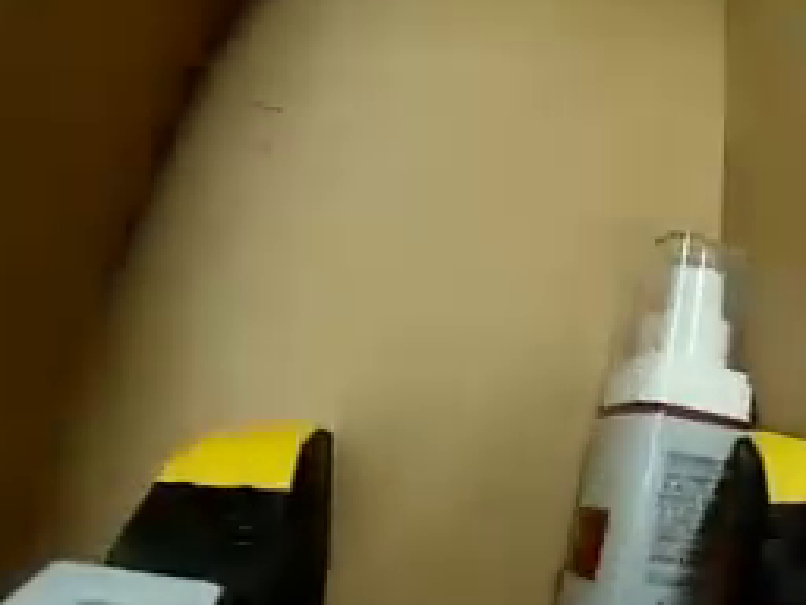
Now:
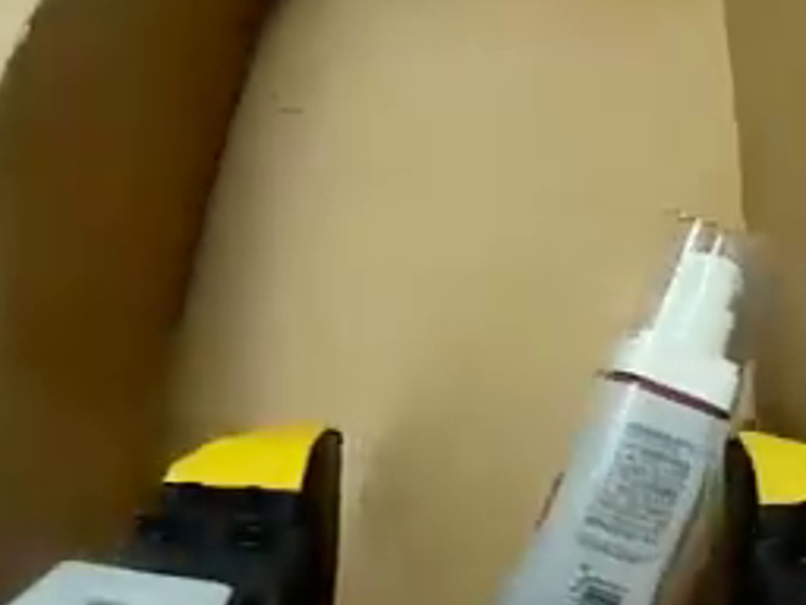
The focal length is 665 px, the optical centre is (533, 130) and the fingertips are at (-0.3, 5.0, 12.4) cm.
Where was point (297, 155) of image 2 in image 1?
[267, 145]
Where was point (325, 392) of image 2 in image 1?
[284, 387]
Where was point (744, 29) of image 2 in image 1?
[748, 86]
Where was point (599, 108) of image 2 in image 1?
[588, 150]
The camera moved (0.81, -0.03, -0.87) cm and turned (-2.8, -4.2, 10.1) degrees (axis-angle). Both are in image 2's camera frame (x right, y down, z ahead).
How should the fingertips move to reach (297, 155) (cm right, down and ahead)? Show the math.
Match in image 1: (267, 145)
Lens distortion: too large to triangulate
Depth by eye ≈ 17.4 cm
Right of the camera ≈ -6.5 cm
Down from the camera ≈ 0.7 cm
Offset = (right, down, depth) - fingertips = (-6.5, 0.7, 17.4) - (-0.3, 5.0, 12.4) = (-6.2, -4.3, 5.0) cm
Is that point where the fingertips would close? no
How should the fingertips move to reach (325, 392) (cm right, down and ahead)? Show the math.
Match in image 1: (284, 387)
Lens distortion: too large to triangulate
Depth by eye ≈ 14.7 cm
Right of the camera ≈ -5.0 cm
Down from the camera ≈ 6.4 cm
Offset = (right, down, depth) - fingertips = (-5.0, 6.4, 14.7) - (-0.3, 5.0, 12.4) = (-4.7, 1.4, 2.3) cm
Is that point where the fingertips would close? no
